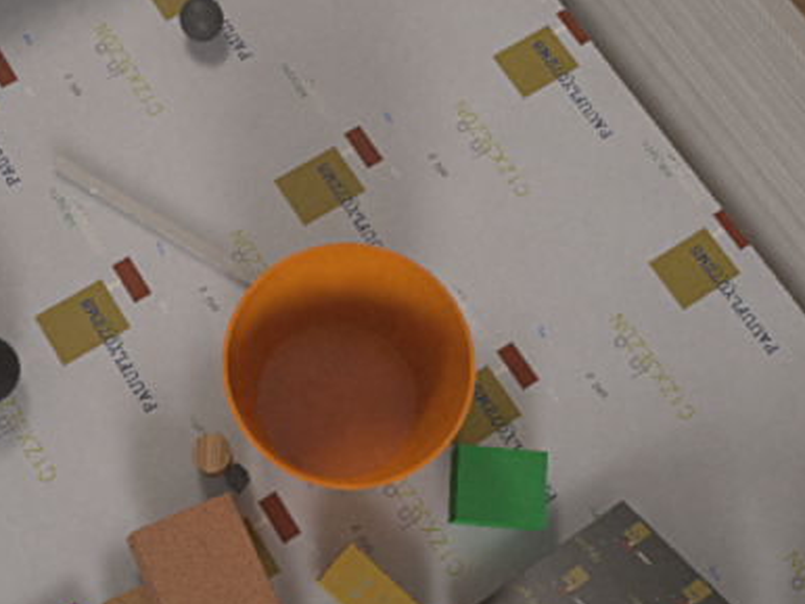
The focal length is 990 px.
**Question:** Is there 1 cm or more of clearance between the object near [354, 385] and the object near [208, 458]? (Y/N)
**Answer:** Y.

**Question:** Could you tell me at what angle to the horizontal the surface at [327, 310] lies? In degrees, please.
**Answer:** 80 deg.

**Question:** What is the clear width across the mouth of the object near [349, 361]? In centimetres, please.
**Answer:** 17 cm.

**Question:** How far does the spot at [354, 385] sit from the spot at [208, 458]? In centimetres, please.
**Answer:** 14 cm.

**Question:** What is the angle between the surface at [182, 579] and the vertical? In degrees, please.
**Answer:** 72 deg.

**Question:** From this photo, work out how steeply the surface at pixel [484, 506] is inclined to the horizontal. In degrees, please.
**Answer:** 0 deg.

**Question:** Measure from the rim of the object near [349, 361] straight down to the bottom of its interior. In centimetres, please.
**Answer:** 12 cm.

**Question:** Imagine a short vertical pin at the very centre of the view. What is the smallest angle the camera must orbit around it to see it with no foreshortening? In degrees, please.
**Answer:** 71 deg.

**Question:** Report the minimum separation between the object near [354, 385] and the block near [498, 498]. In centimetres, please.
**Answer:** 3 cm.

